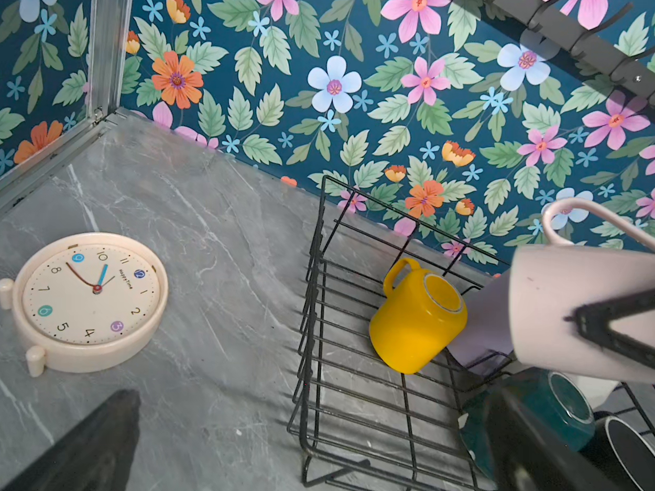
Between the round pale clock at pixel (86, 294) and the image centre, which has the larger pixel x-coordinate, the centre or the object? -> the centre
Which side edge of the image, left or right, would the round pale clock at pixel (86, 294) reach if pushed sideways along the longest route out? -> right
